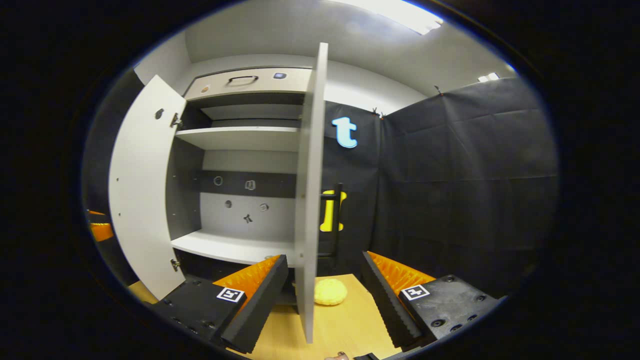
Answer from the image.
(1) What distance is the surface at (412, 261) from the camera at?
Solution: 76.3 centimeters
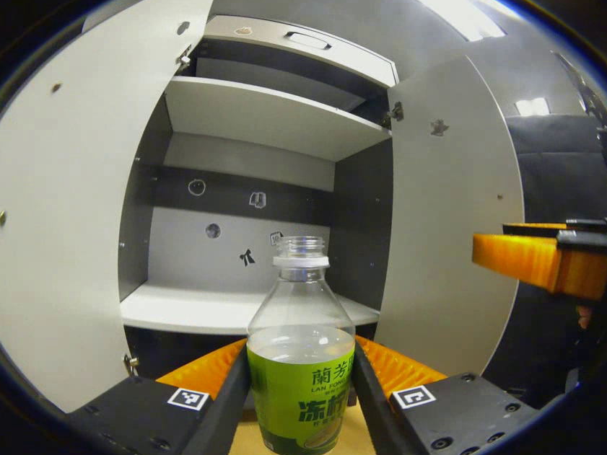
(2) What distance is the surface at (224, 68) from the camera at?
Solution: 42.8 centimeters
